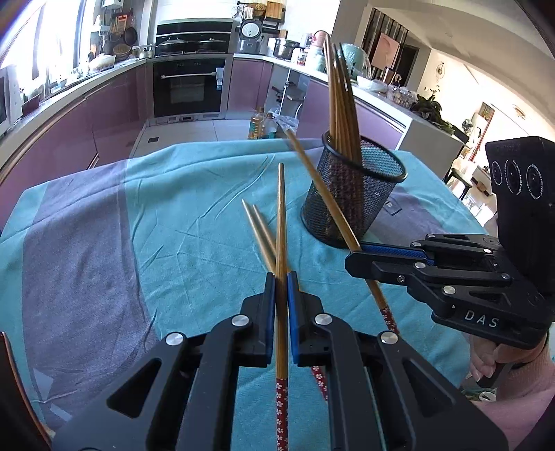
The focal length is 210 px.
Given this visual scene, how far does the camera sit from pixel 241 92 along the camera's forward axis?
78.68 inches

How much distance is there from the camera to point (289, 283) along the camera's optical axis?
0.355ft

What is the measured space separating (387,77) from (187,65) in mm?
1831

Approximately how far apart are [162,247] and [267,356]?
154 mm

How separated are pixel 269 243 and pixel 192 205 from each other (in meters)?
0.10

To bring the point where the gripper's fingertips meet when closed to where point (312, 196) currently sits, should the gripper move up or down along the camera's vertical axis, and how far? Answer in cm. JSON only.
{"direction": "up", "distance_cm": 6.2}

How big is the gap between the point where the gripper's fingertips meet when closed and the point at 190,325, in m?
0.08

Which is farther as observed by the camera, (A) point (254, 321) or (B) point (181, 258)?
(B) point (181, 258)

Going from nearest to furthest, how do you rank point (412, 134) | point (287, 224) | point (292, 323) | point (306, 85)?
point (292, 323) → point (287, 224) → point (412, 134) → point (306, 85)

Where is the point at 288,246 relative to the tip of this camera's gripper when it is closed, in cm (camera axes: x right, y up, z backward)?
(0.9, 1.3, -7.9)

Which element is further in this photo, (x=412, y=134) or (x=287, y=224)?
(x=412, y=134)

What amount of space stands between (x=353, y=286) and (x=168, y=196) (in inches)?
8.65

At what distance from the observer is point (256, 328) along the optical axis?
0.08 m

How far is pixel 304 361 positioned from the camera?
0.07 m

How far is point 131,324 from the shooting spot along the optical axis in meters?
0.12

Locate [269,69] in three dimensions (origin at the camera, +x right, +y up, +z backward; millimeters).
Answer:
(-101, 1567, -1767)

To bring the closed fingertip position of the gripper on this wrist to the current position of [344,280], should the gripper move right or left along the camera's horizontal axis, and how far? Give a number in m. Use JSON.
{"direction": "right", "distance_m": 0.063}

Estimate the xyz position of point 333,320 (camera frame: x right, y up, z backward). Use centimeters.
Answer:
(2.2, -3.8, -7.7)

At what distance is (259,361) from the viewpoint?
0.07 meters

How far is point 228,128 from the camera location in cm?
202.6

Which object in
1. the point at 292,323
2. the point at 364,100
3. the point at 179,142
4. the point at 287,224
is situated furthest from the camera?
the point at 179,142

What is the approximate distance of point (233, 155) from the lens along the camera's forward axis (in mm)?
290

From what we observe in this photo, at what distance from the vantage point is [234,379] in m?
0.05

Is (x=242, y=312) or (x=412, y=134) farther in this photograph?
(x=412, y=134)

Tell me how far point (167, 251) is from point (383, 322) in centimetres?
20.9

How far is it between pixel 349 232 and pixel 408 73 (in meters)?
4.74

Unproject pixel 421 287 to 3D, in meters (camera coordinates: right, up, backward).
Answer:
(0.076, -0.034, -0.092)
